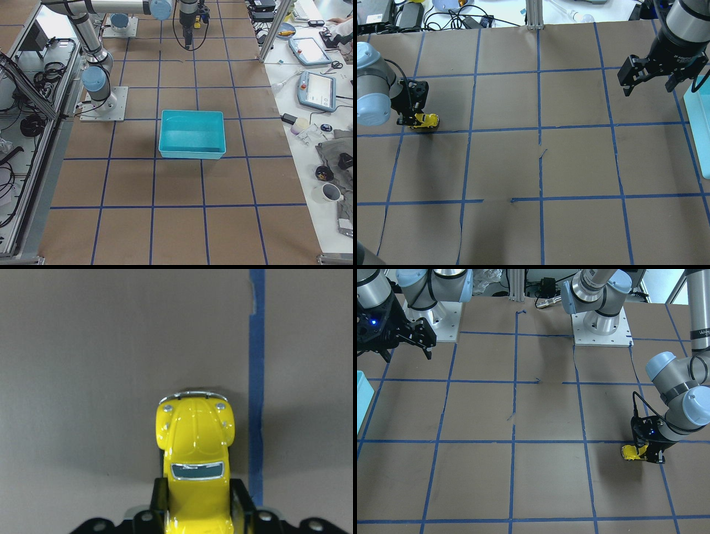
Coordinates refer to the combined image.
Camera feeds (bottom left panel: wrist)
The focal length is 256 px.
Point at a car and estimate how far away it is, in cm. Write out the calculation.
Position in the image: (196, 435)
Opposite edges: (163, 462), (229, 462)
Span in the image = 229 - 163 = 66 px
True span ~ 3.7 cm
Depth = focal length * true span / span in the image = 256 * 3.7 / 66 = 14.4 cm
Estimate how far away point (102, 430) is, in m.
0.17
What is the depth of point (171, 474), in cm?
14.1
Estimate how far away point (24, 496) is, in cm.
17.7
